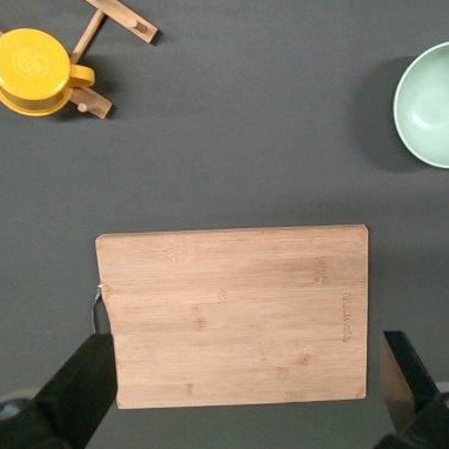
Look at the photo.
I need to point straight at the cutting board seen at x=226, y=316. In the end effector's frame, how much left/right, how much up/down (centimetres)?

You'd move 6 centimetres left and 13 centimetres down.

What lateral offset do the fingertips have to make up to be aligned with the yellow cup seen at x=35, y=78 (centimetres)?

Estimate: 22 centimetres left.

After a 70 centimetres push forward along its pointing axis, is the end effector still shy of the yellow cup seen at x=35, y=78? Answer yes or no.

no

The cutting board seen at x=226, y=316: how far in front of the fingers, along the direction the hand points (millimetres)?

That'd be 401 millimetres.

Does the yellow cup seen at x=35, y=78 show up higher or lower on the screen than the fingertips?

In the photo, the yellow cup seen at x=35, y=78 appears higher than the fingertips.

